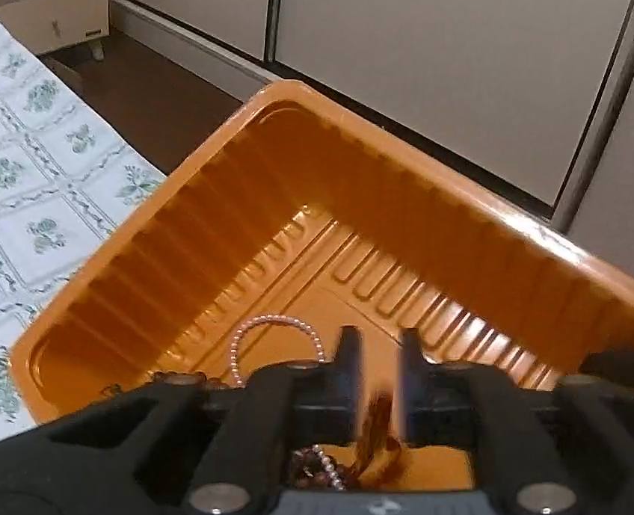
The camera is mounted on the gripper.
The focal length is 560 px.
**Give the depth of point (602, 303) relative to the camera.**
The camera is 19.2 centimetres from point (602, 303).

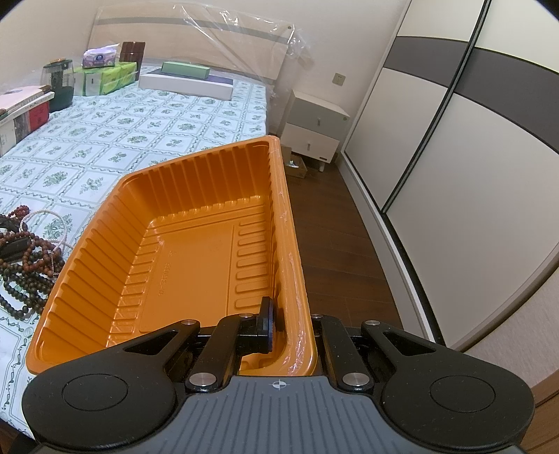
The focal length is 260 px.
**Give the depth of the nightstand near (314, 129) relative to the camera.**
The camera is 163.4 centimetres from the nightstand near (314, 129).

